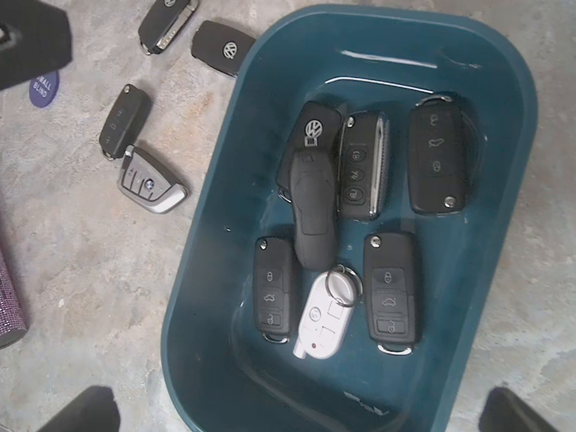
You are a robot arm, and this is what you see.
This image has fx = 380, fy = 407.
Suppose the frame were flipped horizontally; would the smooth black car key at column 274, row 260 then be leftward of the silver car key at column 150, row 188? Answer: Yes.
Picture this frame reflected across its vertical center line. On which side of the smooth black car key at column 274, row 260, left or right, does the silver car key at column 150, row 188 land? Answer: Right.
